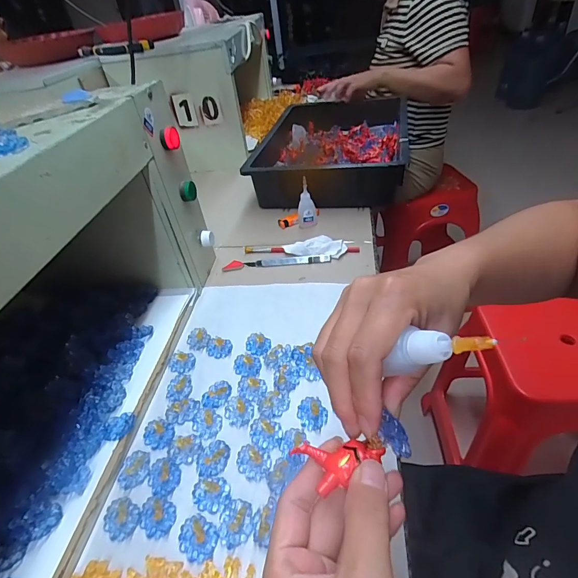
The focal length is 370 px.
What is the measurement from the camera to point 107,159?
36.4 centimetres

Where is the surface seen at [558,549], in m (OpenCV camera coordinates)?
(0.153, 0.148, 0.209)

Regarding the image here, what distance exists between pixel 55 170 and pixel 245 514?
0.33 meters

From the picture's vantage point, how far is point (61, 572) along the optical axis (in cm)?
30.1

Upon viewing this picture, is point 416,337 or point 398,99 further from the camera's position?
point 398,99

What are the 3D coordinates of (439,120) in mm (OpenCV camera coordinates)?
(438, -491, 1092)

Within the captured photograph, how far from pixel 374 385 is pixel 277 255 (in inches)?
18.37

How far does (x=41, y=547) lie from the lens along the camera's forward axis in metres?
0.31

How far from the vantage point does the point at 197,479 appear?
1.169 feet

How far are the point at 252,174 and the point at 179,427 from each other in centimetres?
48.6

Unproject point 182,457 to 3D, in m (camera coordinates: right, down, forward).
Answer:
(-0.109, 0.173, 0.375)

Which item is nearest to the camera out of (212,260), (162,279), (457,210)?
(162,279)

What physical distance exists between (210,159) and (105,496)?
0.80 metres

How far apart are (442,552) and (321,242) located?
0.45 m

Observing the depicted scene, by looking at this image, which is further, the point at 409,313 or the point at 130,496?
the point at 130,496

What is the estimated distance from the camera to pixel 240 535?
1.031 feet

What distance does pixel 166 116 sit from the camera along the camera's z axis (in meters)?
0.49

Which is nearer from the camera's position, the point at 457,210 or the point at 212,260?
the point at 212,260

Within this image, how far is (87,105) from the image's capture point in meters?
0.39

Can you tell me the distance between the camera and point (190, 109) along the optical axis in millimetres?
877

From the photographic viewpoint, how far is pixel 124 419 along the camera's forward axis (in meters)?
0.39

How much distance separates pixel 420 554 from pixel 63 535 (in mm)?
343

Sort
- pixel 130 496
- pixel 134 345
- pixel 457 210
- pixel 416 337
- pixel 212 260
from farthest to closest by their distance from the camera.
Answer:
pixel 457 210, pixel 212 260, pixel 134 345, pixel 130 496, pixel 416 337
